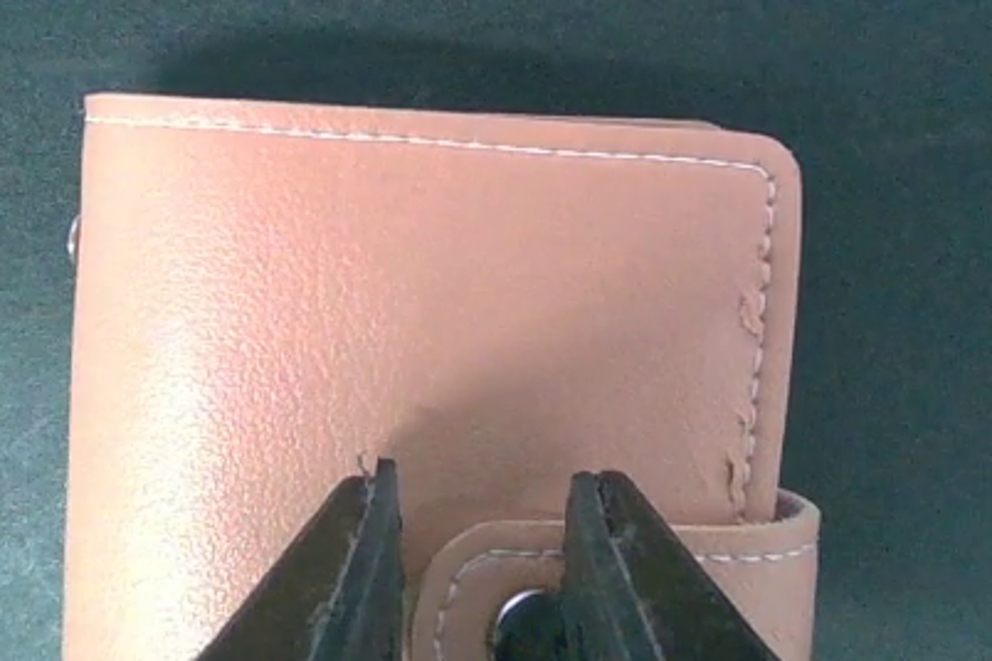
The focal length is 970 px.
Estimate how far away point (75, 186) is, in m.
0.118
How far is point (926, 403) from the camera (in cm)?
11.4
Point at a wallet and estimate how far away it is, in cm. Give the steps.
Position in the image: (502, 304)
Edges: (70, 432), (778, 450)
Apparent size = sqrt((778 - 70)**2 + (450 - 432)**2) = 708 px
True size ~ 7.6 cm
Depth = focal length * true size / apparent size = 970 * 7.6 / 708 = 10.4 cm
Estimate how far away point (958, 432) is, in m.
0.114
